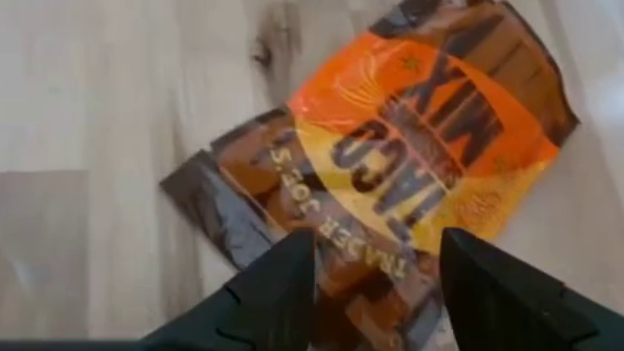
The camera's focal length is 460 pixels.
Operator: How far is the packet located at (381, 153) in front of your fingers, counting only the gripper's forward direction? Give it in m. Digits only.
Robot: 0.028
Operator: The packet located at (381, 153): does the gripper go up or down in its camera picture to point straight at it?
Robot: up
